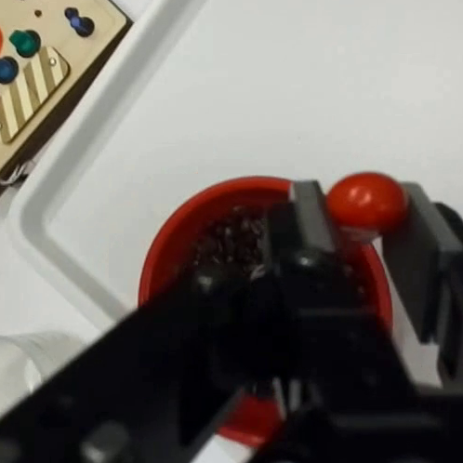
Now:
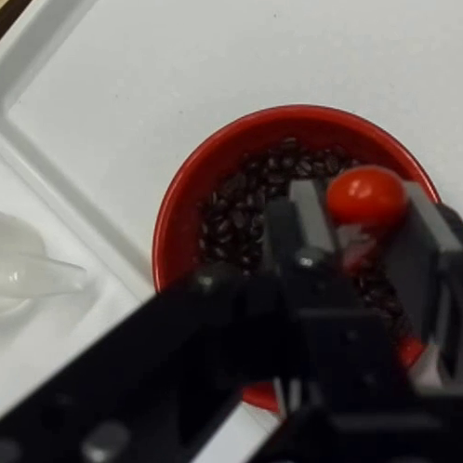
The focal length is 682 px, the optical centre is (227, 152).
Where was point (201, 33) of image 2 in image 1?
[229, 152]
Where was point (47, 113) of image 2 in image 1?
[86, 229]
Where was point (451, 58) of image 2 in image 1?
out of view
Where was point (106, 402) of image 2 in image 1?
on the gripper
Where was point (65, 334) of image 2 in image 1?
hidden
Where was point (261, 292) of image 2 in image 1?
on the gripper
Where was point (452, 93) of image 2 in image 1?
out of view
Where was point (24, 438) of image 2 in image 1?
on the gripper
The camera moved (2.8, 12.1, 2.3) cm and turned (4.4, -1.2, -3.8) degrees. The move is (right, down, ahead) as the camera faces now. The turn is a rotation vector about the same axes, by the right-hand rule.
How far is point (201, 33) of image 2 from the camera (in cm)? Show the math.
Same point in image 1: (229, 152)
Lens distortion: small
Corrected for the turn = (229, 152) rotated by (-4.4, 1.2, 3.8) degrees = (242, 205)
Disparity in y = 205 − 33 = 172 px
Pixels from centre = 205 − 152 = 53 px
Depth = (focal length × move down − pixels from centre × move ahead) ÷ disparity = (682 × 12.1 − 53 × 2.3) ÷ 172 = (8252.2 − 121.9) ÷ 172 = 8130.3 ÷ 172 = 47.3 cm
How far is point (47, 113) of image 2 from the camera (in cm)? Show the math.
Same point in image 1: (86, 229)
Lens distortion: small
Corrected for the turn = (86, 229) rotated by (-4.4, 1.2, 3.8) degrees = (93, 273)
Disparity in y = 273 − 113 = 160 px
Pixels from centre = 273 − 152 = 121 px
Depth = (focal length × move down − pixels from centre × move ahead) ÷ disparity = (682 × 12.1 − 121 × 2.3) ÷ 160 = (8252.2 − 278.3) ÷ 160 = 7973.9 ÷ 160 = 49.8 cm
